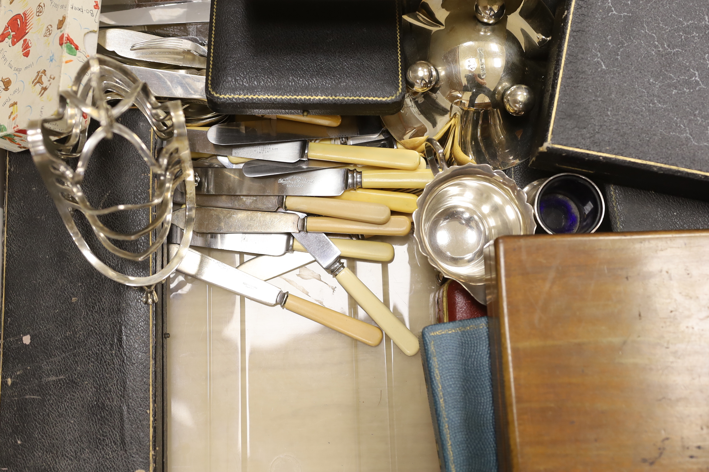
Input: Between the surface at (512, 273) and the bone handled knife located at (307, 182), which is further from where the shot was taken? Reply in plain English.
Output: Of the bone handled knife located at (307, 182) and the surface at (512, 273), the camera is farther from the bone handled knife located at (307, 182).
Input: the surface at (20, 3) or the surface at (506, 331) nearer to camera
Reply in plain English.
Output: Between the surface at (20, 3) and the surface at (506, 331), the lens is nearest to the surface at (506, 331).
Input: What's the camera depth reading for the silver plated bowl located at (468, 220) in centimetres? Reply in plain English.
Output: From the lens, the silver plated bowl located at (468, 220) is about 47.7 centimetres away.
Input: Under 19 centimetres from the camera, the surface at (605, 346)?
Output: No
Input: Any idea how far the surface at (506, 331) is from the bone handled knife located at (307, 182) in centimetres? Reply in plain English.
Output: The distance of the surface at (506, 331) from the bone handled knife located at (307, 182) is about 21.6 centimetres.
Input: Estimate the true distance between the surface at (605, 346) and the silver plated bowl located at (468, 220). Report lengths in centimetres. Reply in plain English.
Output: As the crow flies, the surface at (605, 346) to the silver plated bowl located at (468, 220) is 17.2 centimetres.
Input: What distance is there between the surface at (512, 273) and the surface at (20, 3) in centimetres? Reply in plain English.
Output: Going straight from the surface at (512, 273) to the surface at (20, 3) covers 41.3 centimetres.
